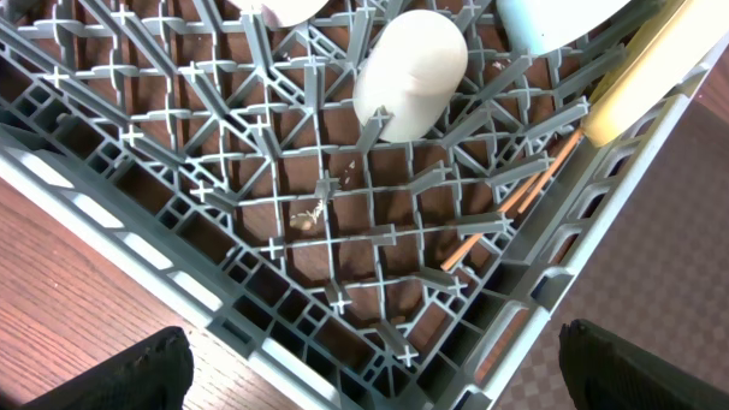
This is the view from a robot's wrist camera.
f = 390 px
At what distance from the camera does the cup located at <412, 72> appear in centimetres? Answer in a sentence.
The camera's distance to the cup located at <412, 72> comes out to 23.8 centimetres.

Report the depth value at the spot at <319, 192>. Answer in centimetres. Answer in a sentence.
The depth of the spot at <319, 192> is 30.4 centimetres.

